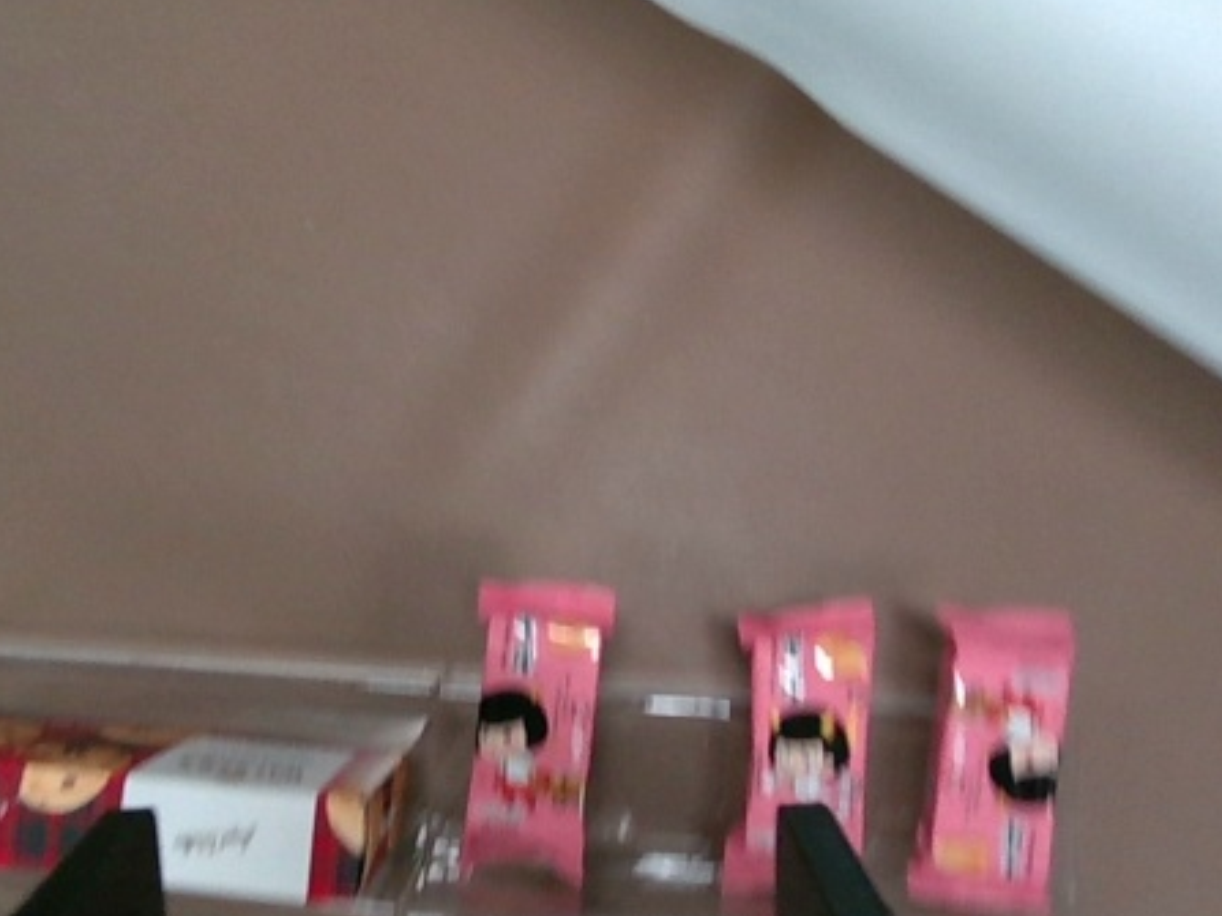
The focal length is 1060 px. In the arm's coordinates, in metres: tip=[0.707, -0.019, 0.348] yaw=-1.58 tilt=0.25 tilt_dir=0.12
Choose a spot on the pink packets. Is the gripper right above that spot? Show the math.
Pink packets: pixel (539, 731)
Going straight down, the gripper lands at: (550, 667)
Gap right in the picture: about -0.005 m
Gap up in the picture: about -0.026 m
Picture right, in the arm's axes = (cos(yaw), sin(yaw)) = (cos(-1.58), sin(-1.58)) = (-0.009, -1.000)
Picture up, in the arm's axes = (-sin(yaw), cos(yaw)) = (1.000, -0.009)
Move = gap right * picture right + gap up * picture up = -0.005 * (-0.009, -1.000) + (-0.026) * (1.000, -0.009) = (-0.026, 0.005) m
Goal = tip + move = (0.707, -0.019) + (-0.026, 0.005) = (0.681, -0.014) m
Distance to move = sqrt((-0.026)^2 + 0.005^2) = 0.026 m
Lined up (within 0.02 m)? 0.026 >= 0.02, so no
